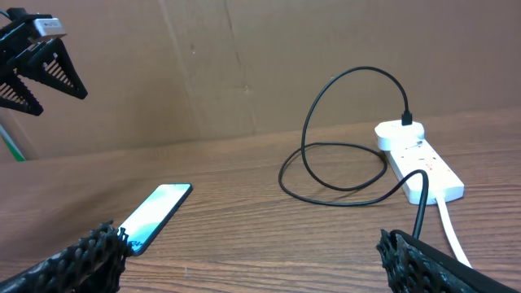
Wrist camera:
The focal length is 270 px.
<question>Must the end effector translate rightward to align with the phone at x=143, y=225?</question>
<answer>No.</answer>
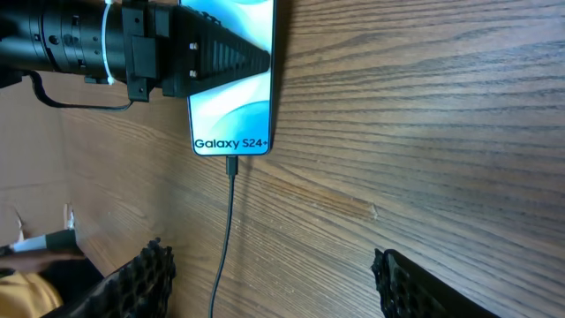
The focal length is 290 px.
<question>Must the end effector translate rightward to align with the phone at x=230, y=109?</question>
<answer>No.</answer>
